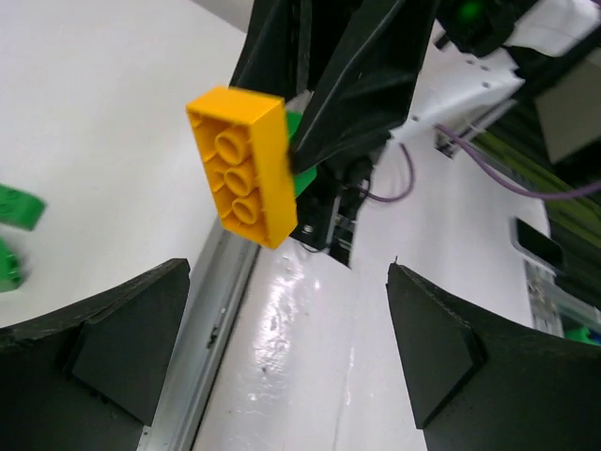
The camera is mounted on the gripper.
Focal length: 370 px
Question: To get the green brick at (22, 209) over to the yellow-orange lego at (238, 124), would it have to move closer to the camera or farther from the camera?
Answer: closer

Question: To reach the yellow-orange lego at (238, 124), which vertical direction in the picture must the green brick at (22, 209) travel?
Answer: up

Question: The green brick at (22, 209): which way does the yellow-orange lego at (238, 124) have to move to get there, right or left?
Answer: left

